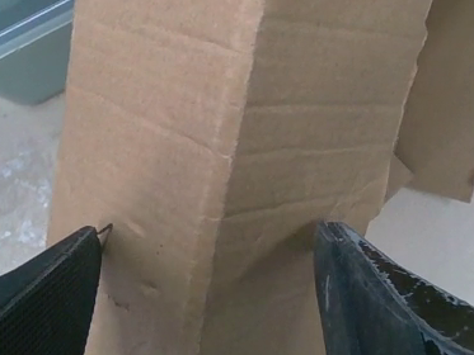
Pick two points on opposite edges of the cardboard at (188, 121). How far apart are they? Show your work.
Physical size ≈ 9.2 cm
Edge pixels: (66, 108), (392, 144)
Apparent size = √((392 − 66)² + (144 − 108)²) = 328 px
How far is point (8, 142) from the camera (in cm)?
42.2
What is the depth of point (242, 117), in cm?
11.6
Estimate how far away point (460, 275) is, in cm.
38.2
